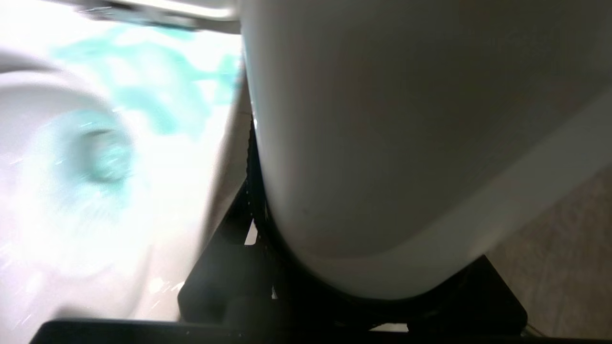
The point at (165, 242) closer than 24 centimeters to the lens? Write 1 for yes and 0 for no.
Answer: 0
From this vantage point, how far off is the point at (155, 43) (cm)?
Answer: Approximately 28.9 centimeters
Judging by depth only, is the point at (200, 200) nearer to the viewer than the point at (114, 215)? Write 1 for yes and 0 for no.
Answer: 1
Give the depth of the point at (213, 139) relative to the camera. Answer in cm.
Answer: Approximately 31.0 centimeters
